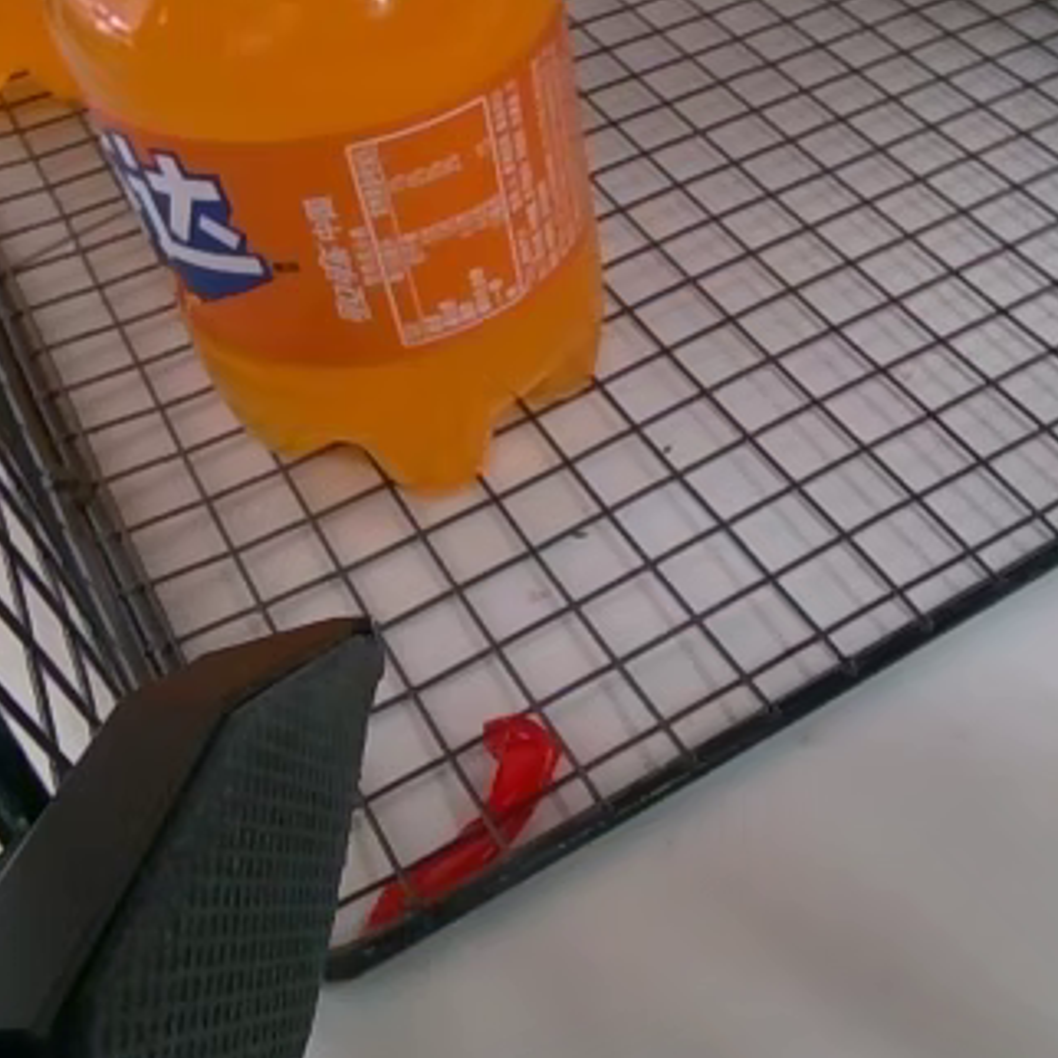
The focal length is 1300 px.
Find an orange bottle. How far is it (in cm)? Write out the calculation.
Position in the image: (313, 106)
Edge pixels: (104, 137), (570, 57)
Apparent size = √((570 - 104)² + (137 - 57)²) = 473 px
Physical size ≈ 5.9 cm
Depth = focal length × physical size / apparent size = 1300 × 5.9 / 473 = 16.2 cm
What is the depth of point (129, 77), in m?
0.150
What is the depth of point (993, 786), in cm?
16.6
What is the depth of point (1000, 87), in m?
0.260
